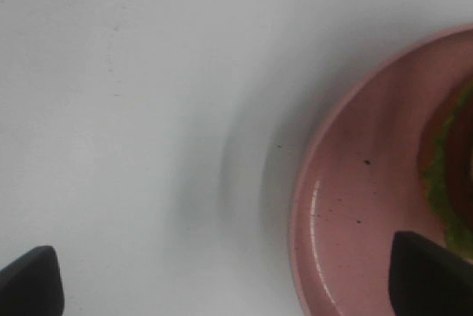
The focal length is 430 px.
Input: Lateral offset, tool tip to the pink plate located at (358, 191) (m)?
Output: right: 0.074
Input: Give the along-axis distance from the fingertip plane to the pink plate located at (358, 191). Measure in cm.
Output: 10.0
